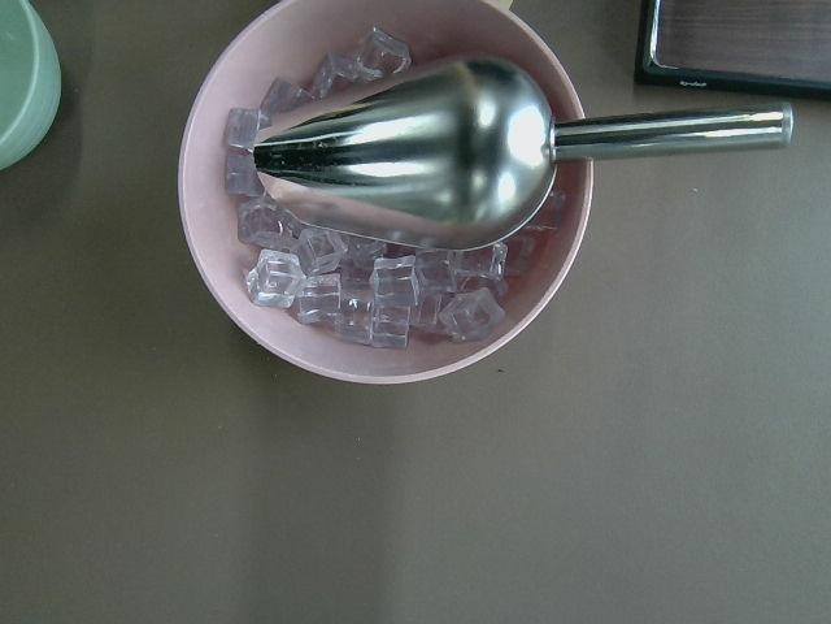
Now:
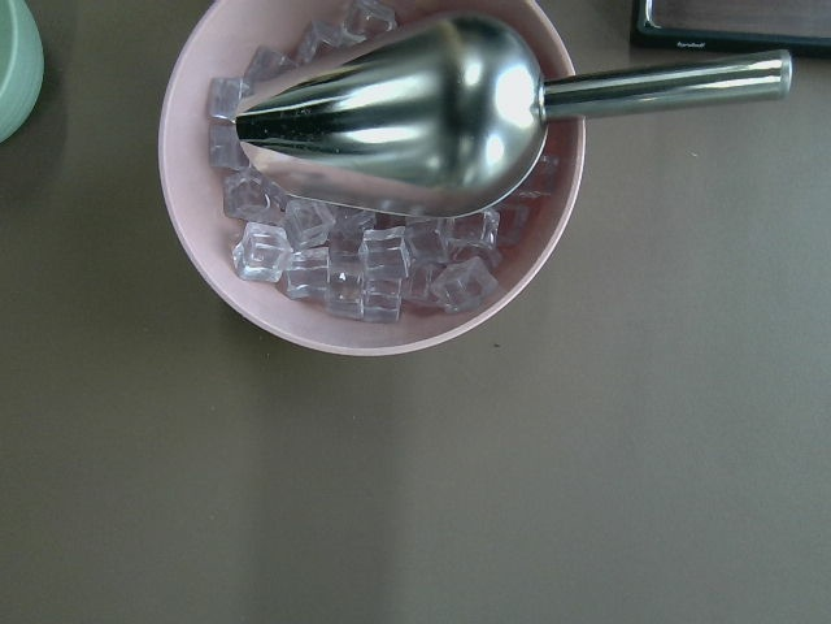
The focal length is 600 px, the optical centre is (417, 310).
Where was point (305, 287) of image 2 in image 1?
[316, 313]
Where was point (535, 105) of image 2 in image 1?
[546, 146]
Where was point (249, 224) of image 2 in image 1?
[264, 251]
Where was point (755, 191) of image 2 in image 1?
[753, 227]
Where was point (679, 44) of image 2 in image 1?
[682, 83]
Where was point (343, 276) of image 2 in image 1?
[353, 302]
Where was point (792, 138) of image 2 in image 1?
[790, 177]
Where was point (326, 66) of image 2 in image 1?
[343, 102]
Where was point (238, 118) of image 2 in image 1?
[255, 148]
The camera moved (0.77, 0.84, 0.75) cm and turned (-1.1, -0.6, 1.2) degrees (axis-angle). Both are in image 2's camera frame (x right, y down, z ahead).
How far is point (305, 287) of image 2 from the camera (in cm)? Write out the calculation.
In image 1: (316, 313)
Lens distortion: small
With the camera's turn undone = (316, 313) rotated by (1.1, 0.6, -1.2) degrees = (322, 304)
Shift in x = 322 - 305 = 17 px
Pixels from centre = 322 - 417 = -95 px
Depth = (focal length * move right - pixels from centre * move ahead) / shift = (600 * 0.77 - (-95) * 0.75) / 17 = (462 - (-71.25)) / 17 = 533.25 / 17 = 31.4 cm
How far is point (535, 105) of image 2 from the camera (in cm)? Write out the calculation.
In image 1: (546, 146)
Lens distortion: small
With the camera's turn undone = (546, 146) rotated by (1.1, 0.6, -1.2) degrees = (550, 130)
Shift in y = 130 - 105 = 25 px
Pixels from centre = 130 - 310 = -180 px
Depth = (focal length * move down - pixels from centre * move ahead) / shift = (600 * 0.84 - (-180) * 0.75) / 25 = (504 - (-135)) / 25 = 639 / 25 = 25.6 cm
